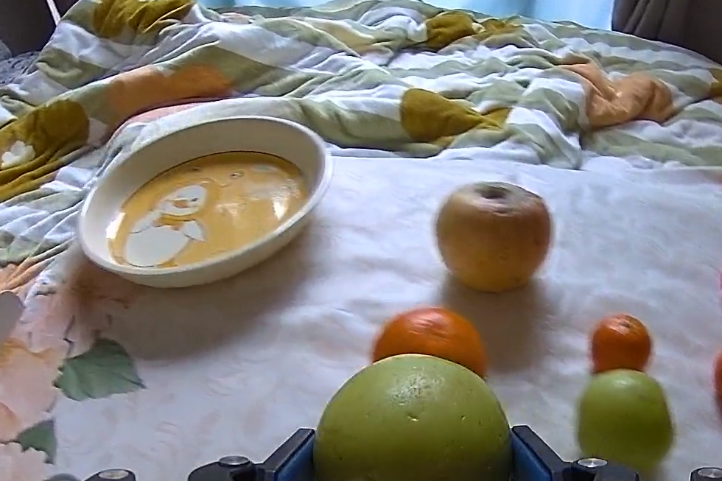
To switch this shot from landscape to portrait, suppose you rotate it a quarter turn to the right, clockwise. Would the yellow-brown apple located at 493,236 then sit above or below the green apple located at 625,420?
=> above
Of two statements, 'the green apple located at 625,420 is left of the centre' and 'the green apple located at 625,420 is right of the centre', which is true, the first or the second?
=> the second
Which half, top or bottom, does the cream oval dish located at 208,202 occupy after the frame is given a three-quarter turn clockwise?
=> bottom
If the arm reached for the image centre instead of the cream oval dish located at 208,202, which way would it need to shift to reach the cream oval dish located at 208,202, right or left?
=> left
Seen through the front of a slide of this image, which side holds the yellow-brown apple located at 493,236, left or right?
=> right
